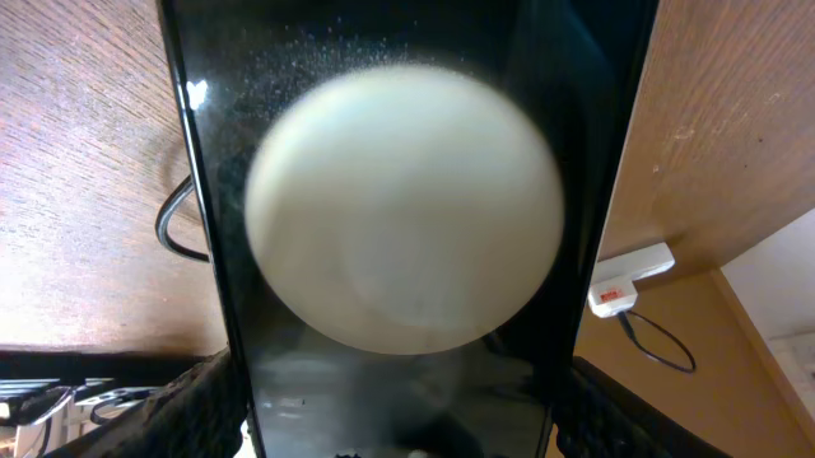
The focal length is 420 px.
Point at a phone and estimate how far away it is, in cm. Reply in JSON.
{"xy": [347, 401], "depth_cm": 9.5}
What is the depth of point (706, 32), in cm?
16.5
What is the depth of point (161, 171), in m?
0.164
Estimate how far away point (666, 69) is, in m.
0.182
